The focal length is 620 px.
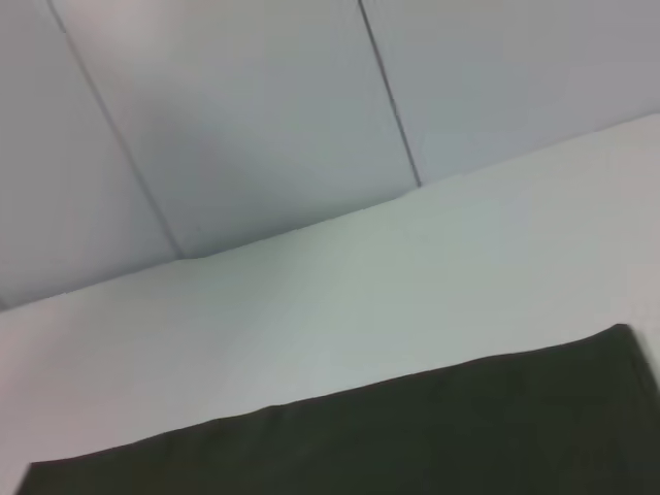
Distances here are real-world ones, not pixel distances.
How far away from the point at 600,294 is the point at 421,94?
0.40m

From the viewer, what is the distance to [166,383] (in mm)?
637

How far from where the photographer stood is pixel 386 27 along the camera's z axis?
2.543 feet

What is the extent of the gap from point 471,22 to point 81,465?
2.094 ft

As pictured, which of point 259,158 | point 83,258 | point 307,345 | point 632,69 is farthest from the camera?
point 83,258

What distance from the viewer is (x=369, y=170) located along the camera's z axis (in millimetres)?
857

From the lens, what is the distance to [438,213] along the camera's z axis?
763mm

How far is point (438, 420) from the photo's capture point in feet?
1.42

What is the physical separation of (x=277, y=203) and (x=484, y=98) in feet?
1.03

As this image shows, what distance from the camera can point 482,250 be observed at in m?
0.64

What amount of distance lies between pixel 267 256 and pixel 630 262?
47.6 cm

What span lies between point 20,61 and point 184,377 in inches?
21.25

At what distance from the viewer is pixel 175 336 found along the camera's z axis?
72.9 centimetres

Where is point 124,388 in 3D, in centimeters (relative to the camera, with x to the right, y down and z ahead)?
(-22.2, 14.5, 66.2)

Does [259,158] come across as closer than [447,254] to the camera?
No

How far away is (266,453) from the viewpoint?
1.549 ft

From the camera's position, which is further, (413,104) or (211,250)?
(211,250)

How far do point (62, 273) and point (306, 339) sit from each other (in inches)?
23.88

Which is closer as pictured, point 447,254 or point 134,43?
point 447,254

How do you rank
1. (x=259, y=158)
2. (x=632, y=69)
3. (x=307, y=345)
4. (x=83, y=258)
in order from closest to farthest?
(x=307, y=345) → (x=632, y=69) → (x=259, y=158) → (x=83, y=258)

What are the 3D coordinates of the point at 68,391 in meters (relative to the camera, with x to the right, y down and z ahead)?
(-0.299, 0.158, 0.706)

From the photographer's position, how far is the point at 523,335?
485 mm

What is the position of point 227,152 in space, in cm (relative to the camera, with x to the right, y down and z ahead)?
(-15.0, -13.7, 87.1)
